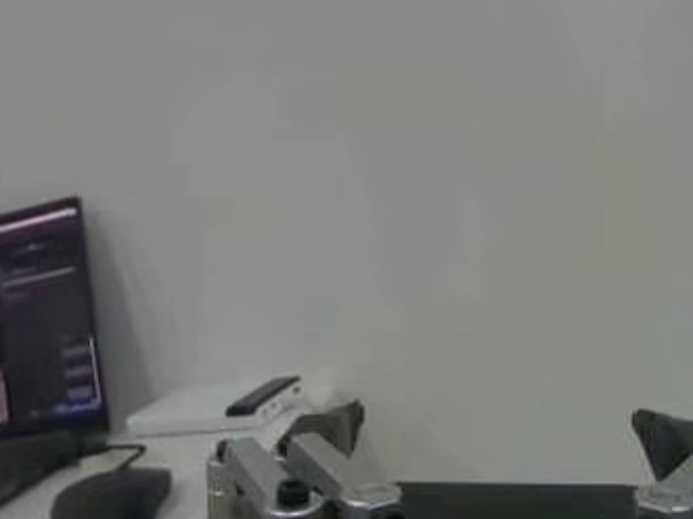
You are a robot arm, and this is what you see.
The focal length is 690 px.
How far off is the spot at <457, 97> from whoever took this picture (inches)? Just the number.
25
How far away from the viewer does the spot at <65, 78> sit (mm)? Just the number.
796
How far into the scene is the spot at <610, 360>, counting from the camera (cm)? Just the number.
62
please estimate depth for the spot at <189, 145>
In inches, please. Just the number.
30
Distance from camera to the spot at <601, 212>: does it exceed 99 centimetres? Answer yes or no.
no
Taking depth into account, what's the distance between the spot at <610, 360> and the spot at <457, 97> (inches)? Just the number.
11
